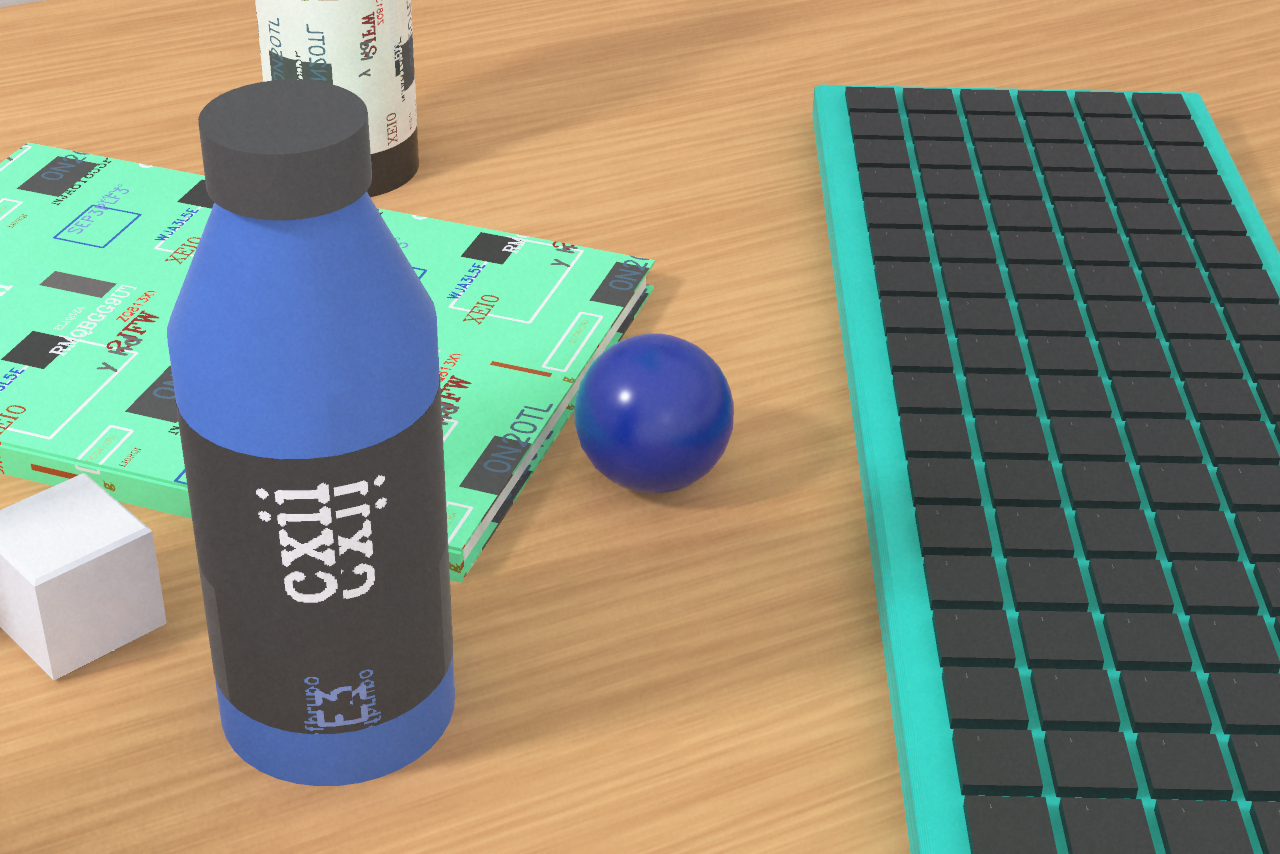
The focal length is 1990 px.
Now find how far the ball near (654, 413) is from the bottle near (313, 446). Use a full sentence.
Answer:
The distance of the bottle near (313, 446) from the ball near (654, 413) is about 5.0in.
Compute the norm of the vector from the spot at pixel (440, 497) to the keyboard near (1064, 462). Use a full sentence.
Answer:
Going straight from the spot at pixel (440, 497) to the keyboard near (1064, 462) covers 6.6in.
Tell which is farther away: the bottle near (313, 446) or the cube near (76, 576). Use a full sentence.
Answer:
Between the bottle near (313, 446) and the cube near (76, 576), the more distant from the lens is the cube.
